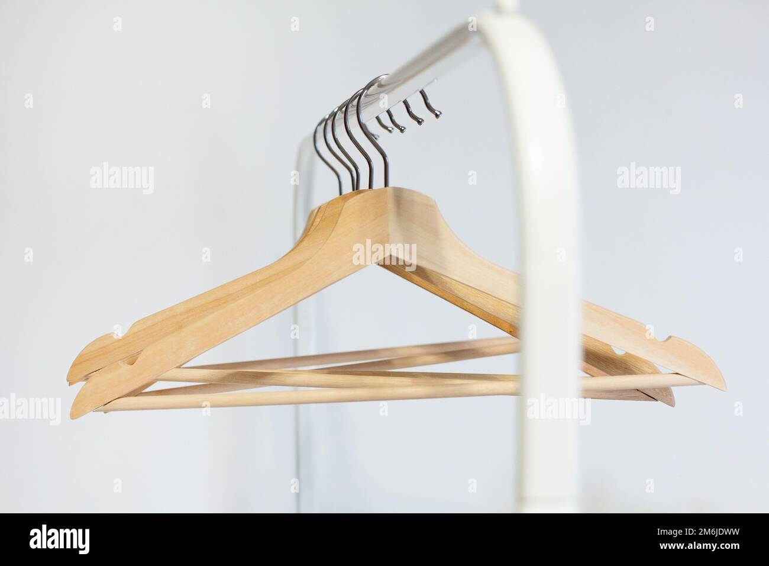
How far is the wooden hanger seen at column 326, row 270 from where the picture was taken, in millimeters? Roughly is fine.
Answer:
627
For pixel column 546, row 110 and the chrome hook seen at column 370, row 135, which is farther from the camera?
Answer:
chrome hook seen at column 370, row 135
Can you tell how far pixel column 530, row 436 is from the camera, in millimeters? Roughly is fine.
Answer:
433
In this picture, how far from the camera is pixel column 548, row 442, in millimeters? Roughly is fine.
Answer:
432
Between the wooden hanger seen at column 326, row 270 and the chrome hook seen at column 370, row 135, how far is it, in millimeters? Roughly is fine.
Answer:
145
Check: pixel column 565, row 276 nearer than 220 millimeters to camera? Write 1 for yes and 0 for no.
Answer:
0
